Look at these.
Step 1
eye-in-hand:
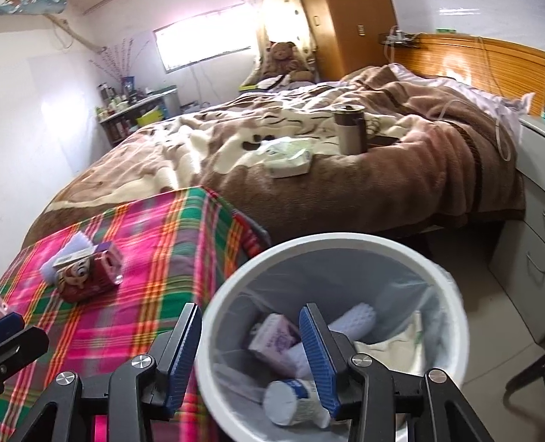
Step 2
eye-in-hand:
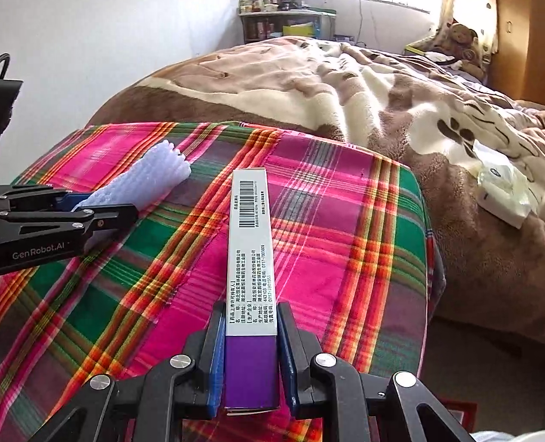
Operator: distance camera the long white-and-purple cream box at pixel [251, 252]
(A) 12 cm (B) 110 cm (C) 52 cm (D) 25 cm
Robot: A
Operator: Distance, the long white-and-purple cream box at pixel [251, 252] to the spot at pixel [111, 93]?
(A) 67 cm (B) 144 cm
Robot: B
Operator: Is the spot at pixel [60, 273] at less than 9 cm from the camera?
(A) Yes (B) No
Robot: B
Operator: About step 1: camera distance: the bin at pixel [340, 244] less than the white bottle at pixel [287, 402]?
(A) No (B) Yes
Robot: A
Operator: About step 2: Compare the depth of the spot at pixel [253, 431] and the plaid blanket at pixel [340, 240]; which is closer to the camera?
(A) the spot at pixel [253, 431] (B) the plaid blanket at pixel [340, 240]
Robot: A
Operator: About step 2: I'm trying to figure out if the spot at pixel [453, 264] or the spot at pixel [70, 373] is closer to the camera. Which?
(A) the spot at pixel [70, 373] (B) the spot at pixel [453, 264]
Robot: A
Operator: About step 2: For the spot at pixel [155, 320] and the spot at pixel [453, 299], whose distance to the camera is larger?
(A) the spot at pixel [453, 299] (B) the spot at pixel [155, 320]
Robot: A
